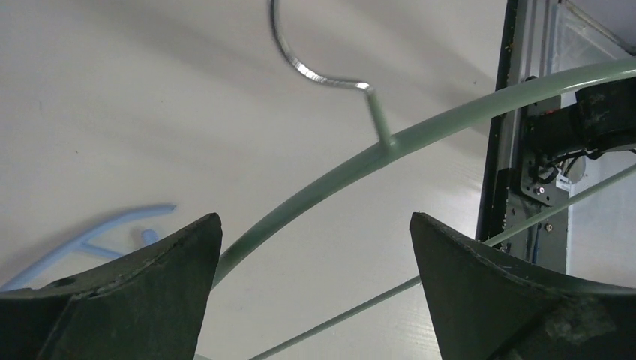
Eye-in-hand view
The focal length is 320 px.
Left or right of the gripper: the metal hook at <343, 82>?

With respect to the fingers, the metal hook at <343, 82> is located on the right.

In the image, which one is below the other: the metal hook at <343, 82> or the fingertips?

In the image, the fingertips are below the metal hook at <343, 82>.

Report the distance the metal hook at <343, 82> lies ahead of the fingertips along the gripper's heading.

Along where the gripper points, the separation between its tips and the metal hook at <343, 82> is 24.8 cm.

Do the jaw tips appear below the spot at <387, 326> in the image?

No.

